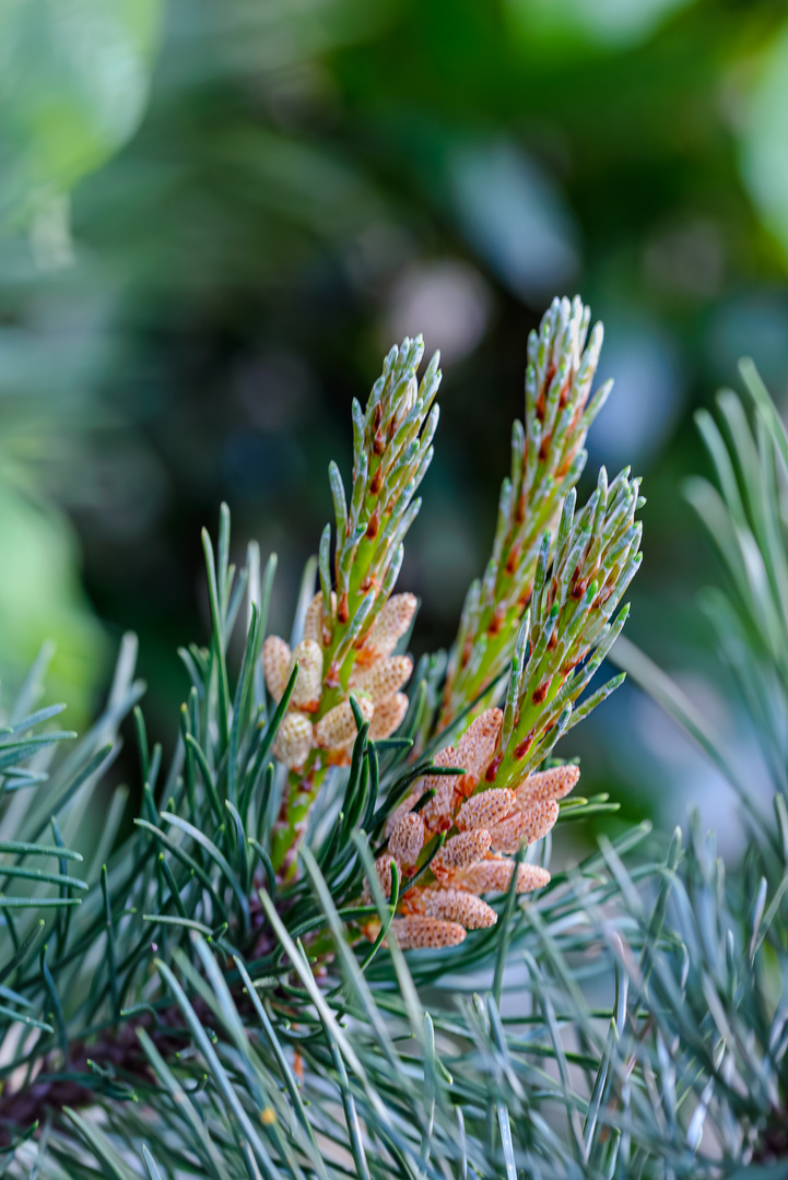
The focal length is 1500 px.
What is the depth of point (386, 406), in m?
0.228
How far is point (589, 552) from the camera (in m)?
0.217
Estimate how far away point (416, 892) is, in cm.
23.6
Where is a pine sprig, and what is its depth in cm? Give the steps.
Pixel: (529, 497)
Edges: (444, 727), (581, 303)
Size in the image = sqrt((581 - 444)^2 + (727 - 303)^2) = 446 px
Actual size: about 7.5 cm
Distance = focal length * actual size / size in the image = 1500 * 7.5 / 446 = 25.2 cm
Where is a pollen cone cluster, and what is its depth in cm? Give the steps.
Pixel: (466, 839)
Edges: (402, 945), (502, 714)
Size in the image = sqrt((502 - 402)^2 + (945 - 714)^2) = 252 px
Actual size: about 3.9 cm
Distance = focal length * actual size / size in the image = 1500 * 3.9 / 252 = 23.2 cm
